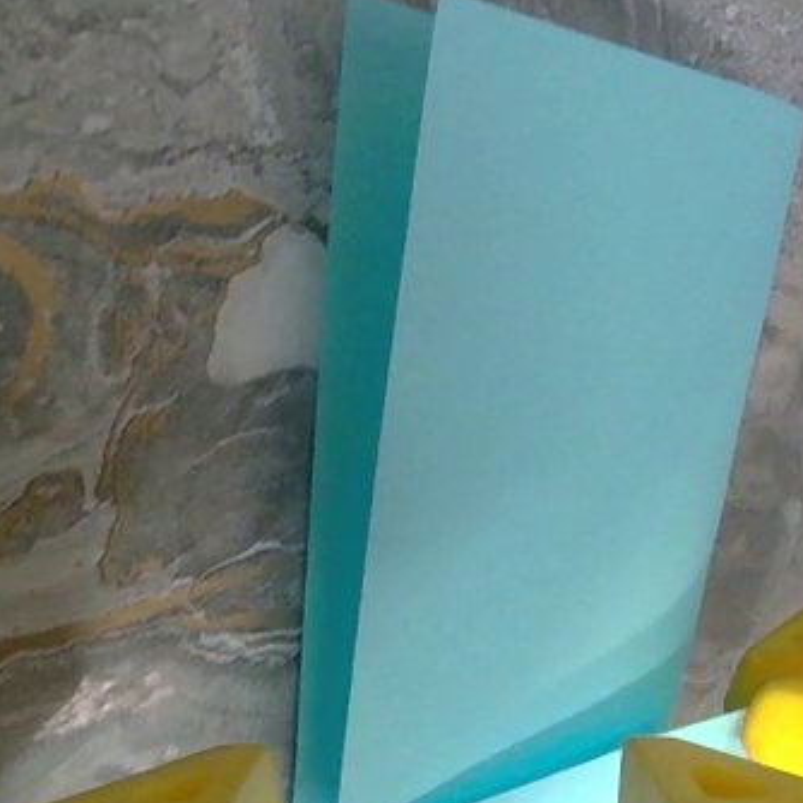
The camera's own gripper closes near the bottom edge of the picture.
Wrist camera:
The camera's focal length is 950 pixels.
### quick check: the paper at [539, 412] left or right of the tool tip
right

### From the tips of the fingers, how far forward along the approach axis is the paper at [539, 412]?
roughly 4.5 centimeters

